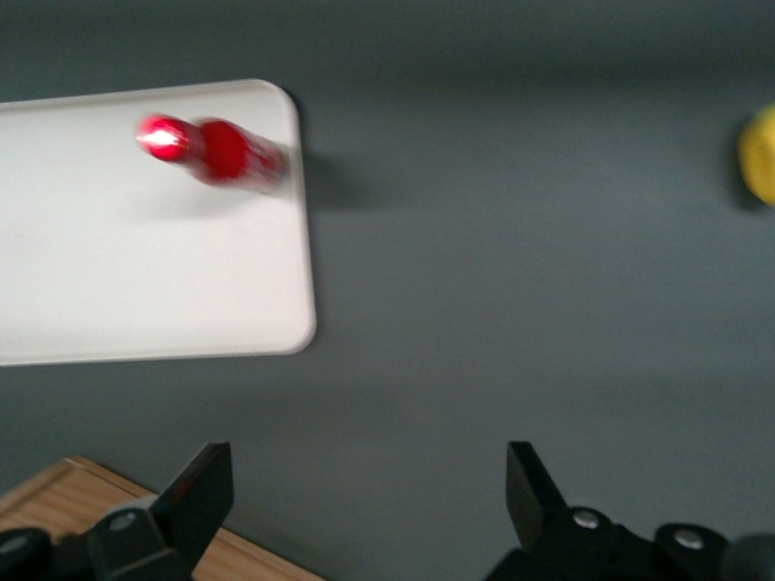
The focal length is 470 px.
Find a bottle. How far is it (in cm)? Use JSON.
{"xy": [218, 153], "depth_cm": 33.6}
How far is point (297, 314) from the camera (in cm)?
47.6
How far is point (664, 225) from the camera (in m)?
0.45
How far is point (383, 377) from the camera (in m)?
0.48
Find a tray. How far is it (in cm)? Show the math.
Location: (120, 279)
Endpoints: (148, 90), (158, 357)
Size in pixels = sqrt((158 - 148)^2 + (357 - 90)^2) = 267 px
Real size: about 27.0 cm
Distance from the camera = focal length * real size / size in pixels = 470 * 27.0 / 267 = 47.5 cm
